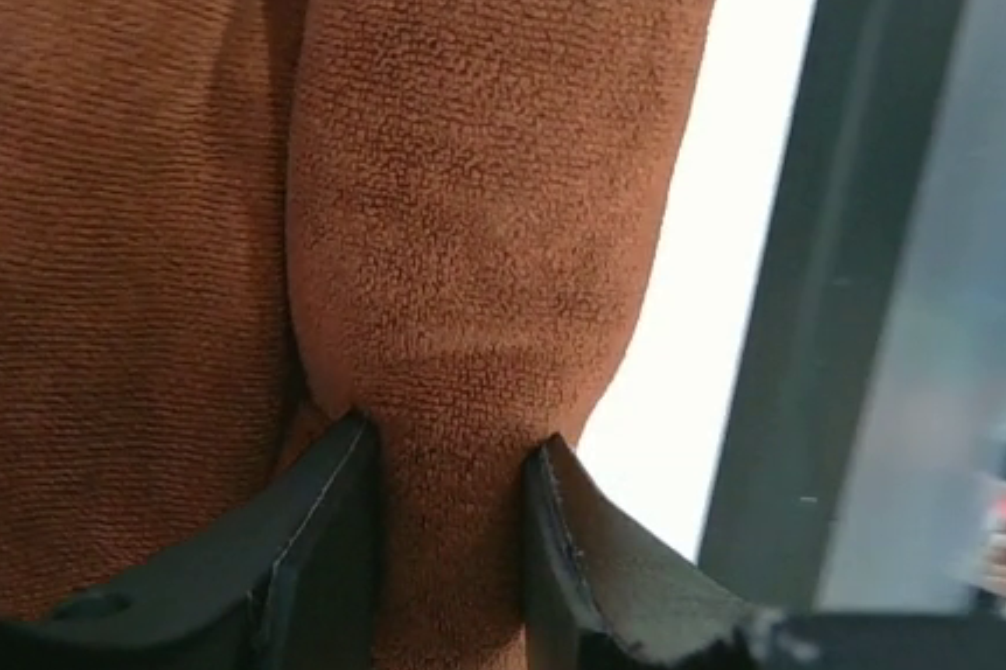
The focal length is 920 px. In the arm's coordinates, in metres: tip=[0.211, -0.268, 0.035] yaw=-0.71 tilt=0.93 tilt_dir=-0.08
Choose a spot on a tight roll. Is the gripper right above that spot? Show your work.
Tight roll: pixel (484, 183)
Going straight down, the gripper lands at: (343, 387)
Offset right in the picture ≈ -0.004 m
Offset up in the picture ≈ 0.044 m
Picture right, in the arm's axes = (cos(yaw), sin(yaw)) = (cos(-0.71), sin(-0.71)) = (0.758, -0.652)
Picture up, in the arm's axes = (-sin(yaw), cos(yaw)) = (0.652, 0.758)
Move = offset right · picture right + offset up · picture up = -0.004 · (0.758, -0.652) + 0.044 · (0.652, 0.758) = (0.026, 0.036) m
New position = tip + move = (0.211, -0.268) + (0.026, 0.036) = (0.237, -0.232) m
Length of the move = √(0.026² + 0.036²) = 0.044 m
Lined up (within 0.02 m)? 0.044 ≥ 0.02, so no
